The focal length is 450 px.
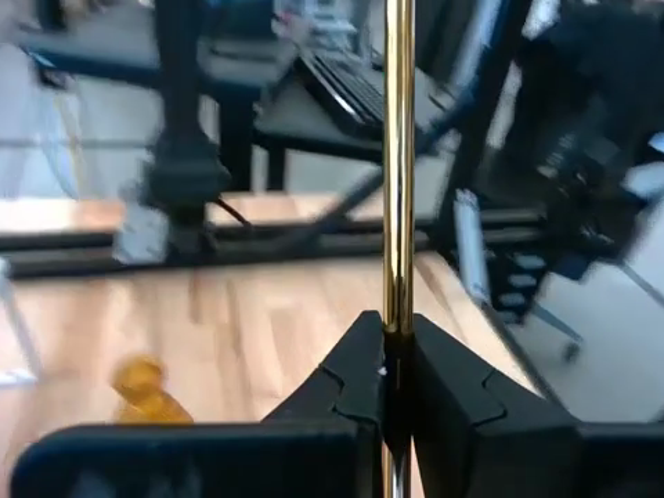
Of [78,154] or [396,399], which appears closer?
[396,399]

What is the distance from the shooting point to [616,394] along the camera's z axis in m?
1.662

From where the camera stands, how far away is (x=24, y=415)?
15.91 inches

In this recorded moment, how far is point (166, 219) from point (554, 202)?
0.656 m

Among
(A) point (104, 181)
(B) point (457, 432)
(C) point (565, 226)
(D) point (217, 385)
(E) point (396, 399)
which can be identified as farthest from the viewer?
(A) point (104, 181)

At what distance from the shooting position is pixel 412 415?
0.292 ft

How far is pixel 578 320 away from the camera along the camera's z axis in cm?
199.1

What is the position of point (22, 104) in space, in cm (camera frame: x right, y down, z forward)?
(-178.3, -83.4, 265.2)

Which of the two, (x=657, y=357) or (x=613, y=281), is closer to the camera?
(x=657, y=357)

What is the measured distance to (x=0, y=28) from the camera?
11.644 feet

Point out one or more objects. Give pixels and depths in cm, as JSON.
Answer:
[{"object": "thin-stemmed holder", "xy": [396, 165], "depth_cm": 9.2}]

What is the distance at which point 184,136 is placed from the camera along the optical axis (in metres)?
0.469

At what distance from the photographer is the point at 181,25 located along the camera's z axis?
16.26 inches

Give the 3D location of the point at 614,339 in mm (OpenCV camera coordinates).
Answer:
(1258, 403, 1916)

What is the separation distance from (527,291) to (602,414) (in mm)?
1105

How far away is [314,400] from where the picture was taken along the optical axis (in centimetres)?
6.4

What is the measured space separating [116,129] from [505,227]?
97.09 inches

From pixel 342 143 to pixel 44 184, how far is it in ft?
4.901
